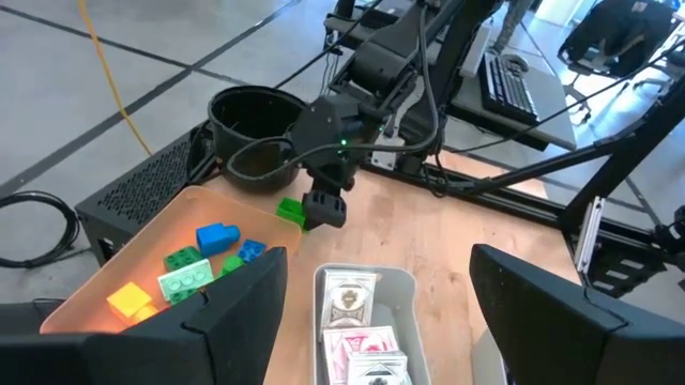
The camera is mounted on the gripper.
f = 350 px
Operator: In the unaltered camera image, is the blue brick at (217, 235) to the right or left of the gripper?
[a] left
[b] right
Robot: a
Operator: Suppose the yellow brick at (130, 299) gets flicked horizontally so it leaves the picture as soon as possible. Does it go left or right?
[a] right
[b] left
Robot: b
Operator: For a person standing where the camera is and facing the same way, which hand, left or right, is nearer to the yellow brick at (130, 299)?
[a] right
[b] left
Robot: b
